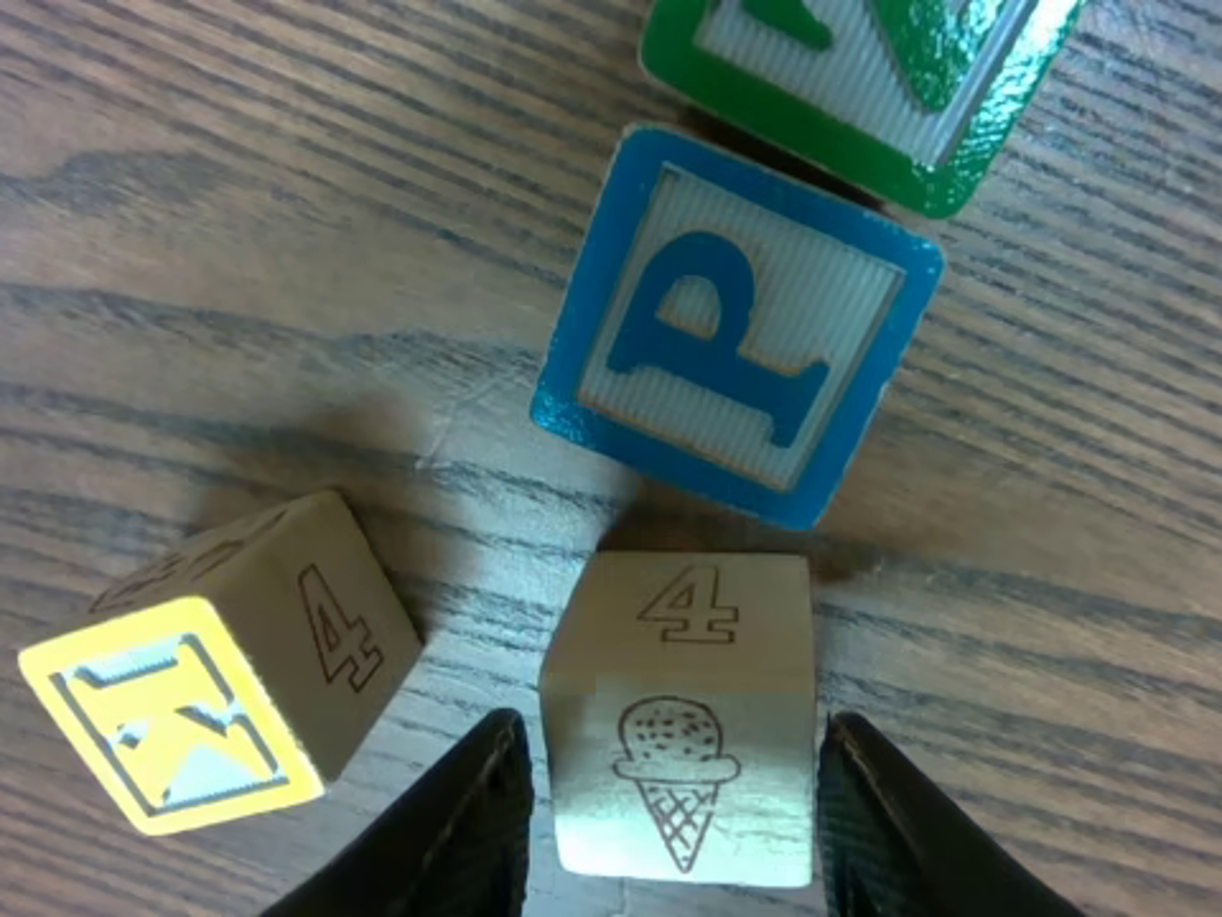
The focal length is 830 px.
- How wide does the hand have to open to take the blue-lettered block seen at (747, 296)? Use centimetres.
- Approximately 2.9 centimetres.
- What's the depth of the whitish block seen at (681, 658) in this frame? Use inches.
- The depth is 3.6 inches.
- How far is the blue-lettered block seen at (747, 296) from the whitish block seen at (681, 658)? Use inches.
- About 1.6 inches apart.
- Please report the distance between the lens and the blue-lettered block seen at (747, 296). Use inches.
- Maybe 2.9 inches.
